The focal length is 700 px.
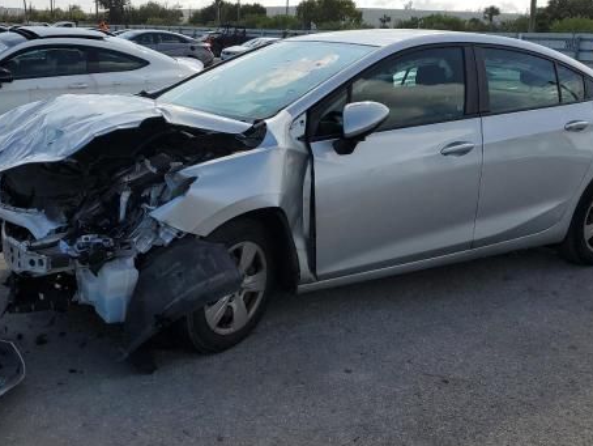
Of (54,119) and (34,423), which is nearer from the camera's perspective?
(34,423)

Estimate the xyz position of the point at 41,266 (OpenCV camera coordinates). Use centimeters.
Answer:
(-125, 21, 341)

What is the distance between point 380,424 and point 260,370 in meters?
0.73

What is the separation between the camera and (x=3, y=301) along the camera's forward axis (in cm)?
429

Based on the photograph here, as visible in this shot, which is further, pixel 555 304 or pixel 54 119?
pixel 555 304

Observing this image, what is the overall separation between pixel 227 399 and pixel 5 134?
2114 millimetres

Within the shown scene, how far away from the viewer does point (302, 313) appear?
4.32 meters

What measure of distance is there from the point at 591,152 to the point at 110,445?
3742 millimetres

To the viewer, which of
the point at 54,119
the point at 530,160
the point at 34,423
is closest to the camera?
the point at 34,423

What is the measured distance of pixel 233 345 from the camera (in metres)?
3.79

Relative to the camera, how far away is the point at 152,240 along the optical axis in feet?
11.2

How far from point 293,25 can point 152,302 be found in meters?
50.0

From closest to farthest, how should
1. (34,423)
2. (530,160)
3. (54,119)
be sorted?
(34,423)
(54,119)
(530,160)

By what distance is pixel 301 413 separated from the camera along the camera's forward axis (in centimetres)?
325

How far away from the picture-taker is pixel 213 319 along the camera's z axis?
12.1 feet

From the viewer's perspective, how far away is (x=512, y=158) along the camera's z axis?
449 centimetres

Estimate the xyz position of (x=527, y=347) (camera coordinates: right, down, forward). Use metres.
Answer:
(1.32, 0.71, 4.00)

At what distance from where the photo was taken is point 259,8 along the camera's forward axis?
70761 millimetres

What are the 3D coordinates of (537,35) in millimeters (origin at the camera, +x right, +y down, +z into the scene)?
(8989, -6968, 25811)

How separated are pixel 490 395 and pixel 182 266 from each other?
1.64 m

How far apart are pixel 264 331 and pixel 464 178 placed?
153 centimetres

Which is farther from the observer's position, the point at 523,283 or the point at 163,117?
the point at 523,283

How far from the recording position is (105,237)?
3373mm
